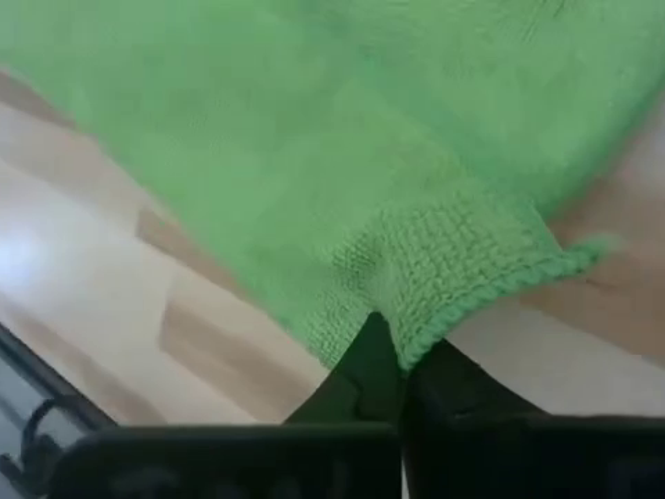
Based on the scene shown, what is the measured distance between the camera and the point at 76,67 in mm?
208

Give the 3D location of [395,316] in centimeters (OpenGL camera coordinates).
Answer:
(1.4, -1.5, -10.2)

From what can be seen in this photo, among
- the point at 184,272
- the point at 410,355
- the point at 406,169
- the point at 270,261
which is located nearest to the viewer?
the point at 410,355

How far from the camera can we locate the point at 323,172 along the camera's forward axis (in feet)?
0.486

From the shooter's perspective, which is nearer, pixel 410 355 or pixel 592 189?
pixel 410 355

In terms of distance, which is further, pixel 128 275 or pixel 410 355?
pixel 128 275

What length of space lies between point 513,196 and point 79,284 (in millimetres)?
212

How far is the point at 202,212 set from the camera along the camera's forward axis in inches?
7.05

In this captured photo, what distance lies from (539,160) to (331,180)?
62 millimetres

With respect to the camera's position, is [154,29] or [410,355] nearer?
[410,355]

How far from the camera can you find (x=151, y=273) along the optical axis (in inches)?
7.91

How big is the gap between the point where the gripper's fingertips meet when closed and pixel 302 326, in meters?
0.055

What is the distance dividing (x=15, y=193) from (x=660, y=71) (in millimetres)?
290

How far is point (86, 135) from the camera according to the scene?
0.213 m

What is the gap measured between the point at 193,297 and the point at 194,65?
92 millimetres

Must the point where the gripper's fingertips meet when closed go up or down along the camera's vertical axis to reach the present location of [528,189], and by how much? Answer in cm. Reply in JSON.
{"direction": "up", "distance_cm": 3.5}

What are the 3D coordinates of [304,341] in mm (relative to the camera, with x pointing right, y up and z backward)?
(-10, -33, -159)

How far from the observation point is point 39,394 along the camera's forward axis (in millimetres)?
266

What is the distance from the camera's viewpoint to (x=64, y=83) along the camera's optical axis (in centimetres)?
21.5

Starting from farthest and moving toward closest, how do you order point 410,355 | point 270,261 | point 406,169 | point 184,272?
point 184,272
point 270,261
point 406,169
point 410,355

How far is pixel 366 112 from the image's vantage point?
0.139 m

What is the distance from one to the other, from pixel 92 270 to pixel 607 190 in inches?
8.67

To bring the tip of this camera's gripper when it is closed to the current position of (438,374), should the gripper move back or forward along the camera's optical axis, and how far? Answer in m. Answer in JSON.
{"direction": "back", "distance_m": 0.037}

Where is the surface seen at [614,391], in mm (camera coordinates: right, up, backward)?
(73, -37, -114)

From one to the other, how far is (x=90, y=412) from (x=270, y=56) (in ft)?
0.672

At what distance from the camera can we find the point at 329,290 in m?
0.149

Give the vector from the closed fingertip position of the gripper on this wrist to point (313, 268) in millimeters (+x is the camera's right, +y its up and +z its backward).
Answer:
(-19, 13, -43)
